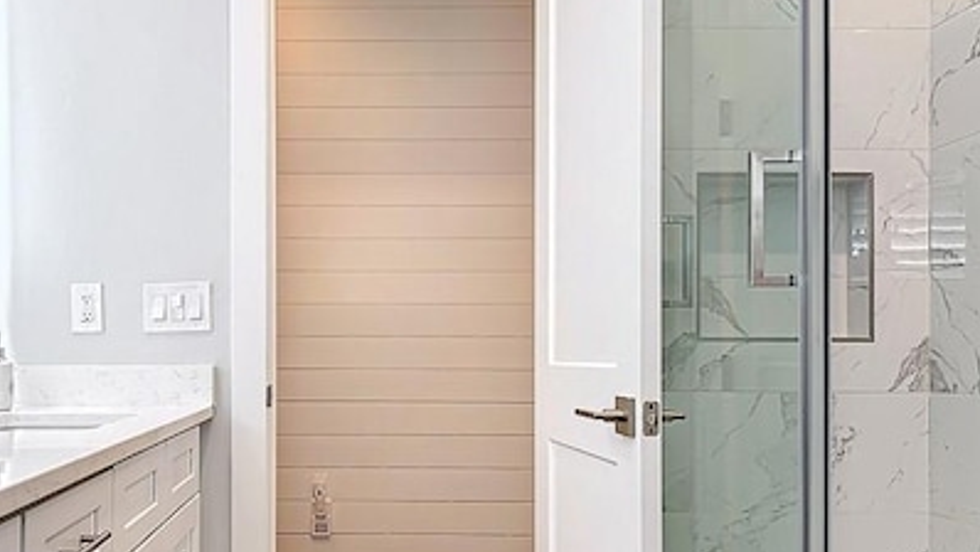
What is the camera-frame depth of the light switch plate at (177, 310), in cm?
279.5
